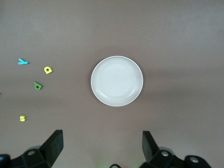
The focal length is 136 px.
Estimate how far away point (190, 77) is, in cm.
53.9
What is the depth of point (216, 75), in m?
0.538
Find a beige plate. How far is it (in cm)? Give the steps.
Location: (117, 80)
Edges: (90, 81), (143, 81)
Span in pixels = 143 - 90 = 53 px
True span ~ 19.9 cm
Distance from the camera = focal length * true span / span in pixels = 136 * 19.9 / 53 = 51.1 cm
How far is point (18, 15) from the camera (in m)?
0.466
